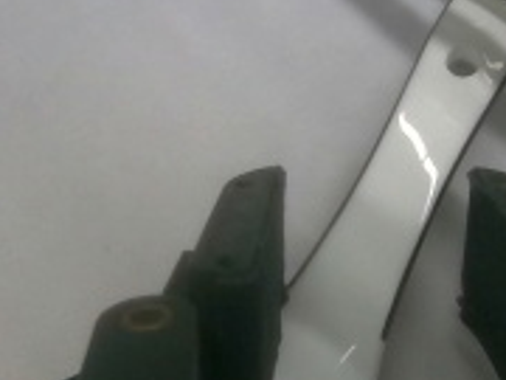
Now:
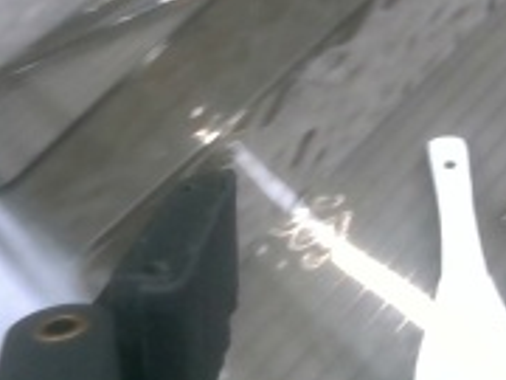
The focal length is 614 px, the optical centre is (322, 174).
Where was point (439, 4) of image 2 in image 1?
out of view
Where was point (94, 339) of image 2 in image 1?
on the gripper
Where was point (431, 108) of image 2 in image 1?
out of view
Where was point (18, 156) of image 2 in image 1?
out of view
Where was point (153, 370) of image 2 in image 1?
on the gripper
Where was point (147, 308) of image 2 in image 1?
on the gripper
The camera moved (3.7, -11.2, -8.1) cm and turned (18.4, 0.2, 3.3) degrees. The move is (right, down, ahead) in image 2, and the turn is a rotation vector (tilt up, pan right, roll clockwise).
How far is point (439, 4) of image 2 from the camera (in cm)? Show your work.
Match in image 1: out of view, so can't triangulate
Depth ≈ 26.5 cm
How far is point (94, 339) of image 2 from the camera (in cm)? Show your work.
Match in image 1: it moves with the camera, so can't triangulate
Depth ≈ 6.3 cm
